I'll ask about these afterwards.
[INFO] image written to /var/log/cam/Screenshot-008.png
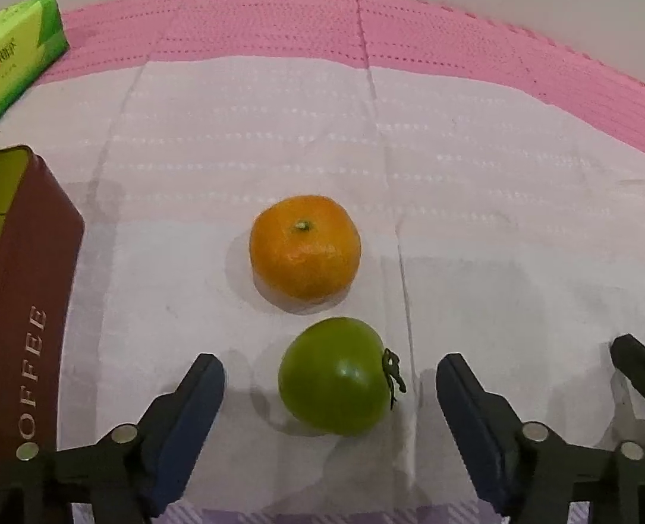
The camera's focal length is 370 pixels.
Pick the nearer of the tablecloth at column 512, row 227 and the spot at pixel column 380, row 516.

the spot at pixel column 380, row 516

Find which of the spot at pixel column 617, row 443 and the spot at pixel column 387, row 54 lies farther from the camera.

the spot at pixel column 387, row 54

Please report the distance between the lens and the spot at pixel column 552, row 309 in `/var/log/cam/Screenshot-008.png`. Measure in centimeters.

about 15.1 cm

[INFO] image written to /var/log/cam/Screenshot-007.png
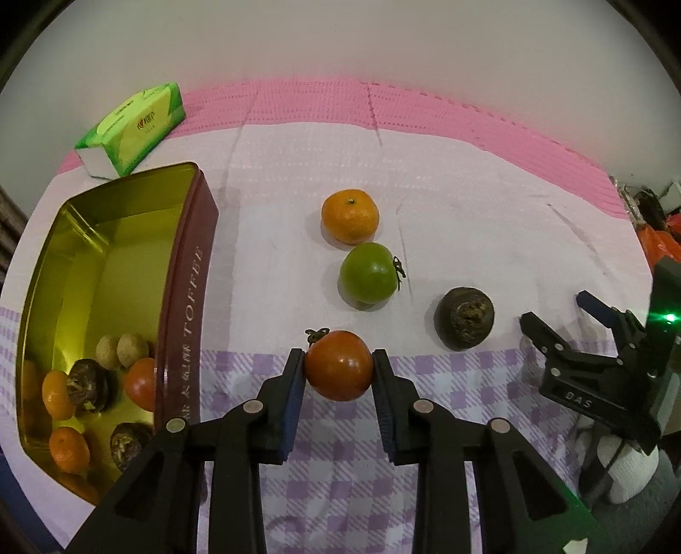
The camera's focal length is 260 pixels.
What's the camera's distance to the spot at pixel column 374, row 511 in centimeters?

about 12.0 cm

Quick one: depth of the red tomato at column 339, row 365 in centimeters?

about 10.2 cm

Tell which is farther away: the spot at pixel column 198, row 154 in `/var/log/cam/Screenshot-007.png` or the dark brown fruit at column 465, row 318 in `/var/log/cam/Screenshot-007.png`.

the spot at pixel column 198, row 154 in `/var/log/cam/Screenshot-007.png`

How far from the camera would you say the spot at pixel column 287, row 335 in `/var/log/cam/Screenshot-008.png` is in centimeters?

about 13.7 cm

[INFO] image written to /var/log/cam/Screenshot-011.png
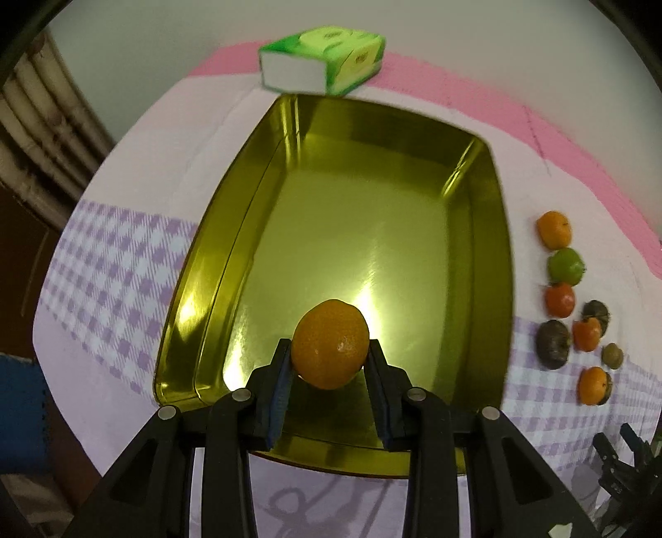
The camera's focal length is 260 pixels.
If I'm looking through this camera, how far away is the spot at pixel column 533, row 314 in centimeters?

about 16.5 cm

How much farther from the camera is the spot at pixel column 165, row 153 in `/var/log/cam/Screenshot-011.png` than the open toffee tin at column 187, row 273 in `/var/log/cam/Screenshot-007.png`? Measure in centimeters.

6.6 cm

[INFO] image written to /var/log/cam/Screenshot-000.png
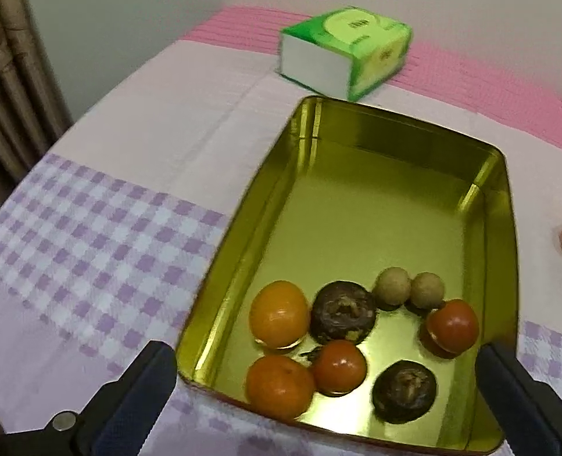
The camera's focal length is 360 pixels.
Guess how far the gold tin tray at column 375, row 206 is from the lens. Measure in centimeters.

about 27.5 cm

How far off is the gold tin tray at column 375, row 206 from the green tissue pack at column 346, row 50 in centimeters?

about 16.0 cm

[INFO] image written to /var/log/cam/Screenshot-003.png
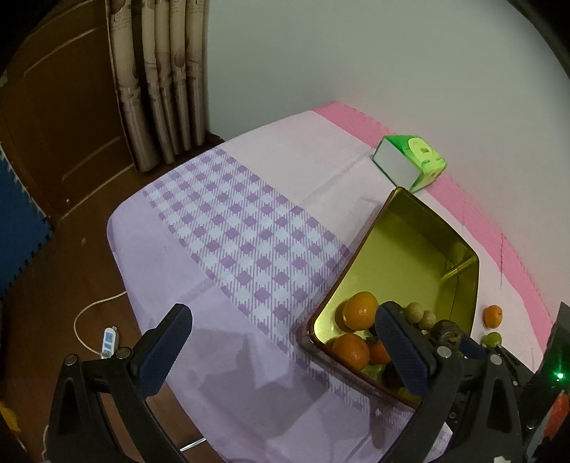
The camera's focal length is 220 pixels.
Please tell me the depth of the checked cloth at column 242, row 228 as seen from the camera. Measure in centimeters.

about 25.0 cm

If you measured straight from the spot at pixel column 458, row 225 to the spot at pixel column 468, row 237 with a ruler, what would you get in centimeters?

about 3.3 cm

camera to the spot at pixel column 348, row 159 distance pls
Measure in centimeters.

about 35.4 cm

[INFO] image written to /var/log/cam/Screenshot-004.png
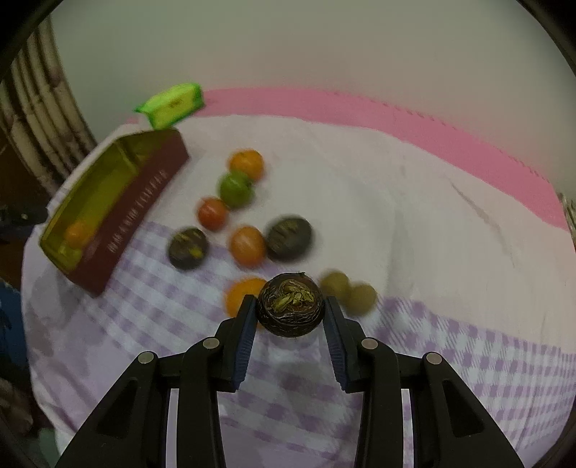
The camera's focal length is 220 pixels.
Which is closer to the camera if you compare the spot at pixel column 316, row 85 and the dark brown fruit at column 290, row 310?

the dark brown fruit at column 290, row 310

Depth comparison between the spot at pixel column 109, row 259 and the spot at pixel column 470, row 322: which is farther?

the spot at pixel column 109, row 259

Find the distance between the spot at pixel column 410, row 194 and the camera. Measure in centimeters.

about 22.4 cm

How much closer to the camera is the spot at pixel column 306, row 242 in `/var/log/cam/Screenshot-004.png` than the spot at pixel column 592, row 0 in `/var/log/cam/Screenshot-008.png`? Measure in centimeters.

6.4 cm

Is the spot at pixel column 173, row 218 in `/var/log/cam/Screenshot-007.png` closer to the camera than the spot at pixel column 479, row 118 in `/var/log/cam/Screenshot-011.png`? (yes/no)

yes

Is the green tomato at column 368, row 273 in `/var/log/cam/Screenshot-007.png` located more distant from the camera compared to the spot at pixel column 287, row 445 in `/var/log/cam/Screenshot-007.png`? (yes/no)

yes

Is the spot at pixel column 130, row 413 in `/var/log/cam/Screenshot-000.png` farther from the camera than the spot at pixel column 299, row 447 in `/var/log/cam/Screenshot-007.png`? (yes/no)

no

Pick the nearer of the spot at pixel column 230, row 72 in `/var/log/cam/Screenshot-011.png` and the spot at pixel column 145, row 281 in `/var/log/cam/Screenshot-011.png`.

the spot at pixel column 145, row 281 in `/var/log/cam/Screenshot-011.png`

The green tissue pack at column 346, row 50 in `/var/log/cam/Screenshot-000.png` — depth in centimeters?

about 31.1 cm

